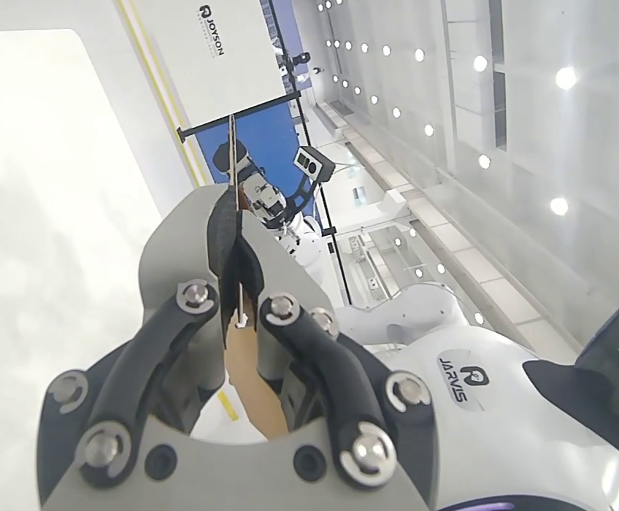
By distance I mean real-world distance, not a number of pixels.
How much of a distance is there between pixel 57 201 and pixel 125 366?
20.53 inches

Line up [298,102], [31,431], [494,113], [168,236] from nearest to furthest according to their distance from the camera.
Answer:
1. [168,236]
2. [31,431]
3. [298,102]
4. [494,113]

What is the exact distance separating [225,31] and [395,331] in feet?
9.660

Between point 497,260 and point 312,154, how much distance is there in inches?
245.30

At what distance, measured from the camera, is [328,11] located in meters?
6.988

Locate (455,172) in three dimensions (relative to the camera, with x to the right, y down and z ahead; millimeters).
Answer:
(2538, -1458, 6500)

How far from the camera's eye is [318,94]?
26.182ft

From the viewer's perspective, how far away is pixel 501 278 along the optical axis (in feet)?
19.493

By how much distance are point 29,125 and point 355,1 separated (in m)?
8.227

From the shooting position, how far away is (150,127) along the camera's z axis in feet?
8.098

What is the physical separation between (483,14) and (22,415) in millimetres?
6055

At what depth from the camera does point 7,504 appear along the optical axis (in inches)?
11.83

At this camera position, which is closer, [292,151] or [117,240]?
[117,240]

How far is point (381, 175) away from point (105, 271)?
751.8cm

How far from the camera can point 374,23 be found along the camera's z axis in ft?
22.177

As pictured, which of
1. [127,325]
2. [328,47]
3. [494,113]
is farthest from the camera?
[328,47]

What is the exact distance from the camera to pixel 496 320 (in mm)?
5666

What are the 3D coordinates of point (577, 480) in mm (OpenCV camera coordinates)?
(304, 256, 453)

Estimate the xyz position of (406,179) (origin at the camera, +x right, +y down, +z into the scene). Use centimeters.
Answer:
(202.0, -160.2, 764.9)

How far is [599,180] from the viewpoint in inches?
165.86

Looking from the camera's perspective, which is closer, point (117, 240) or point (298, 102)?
point (117, 240)

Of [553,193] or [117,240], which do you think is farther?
[553,193]

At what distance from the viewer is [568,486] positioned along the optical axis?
1.465 feet
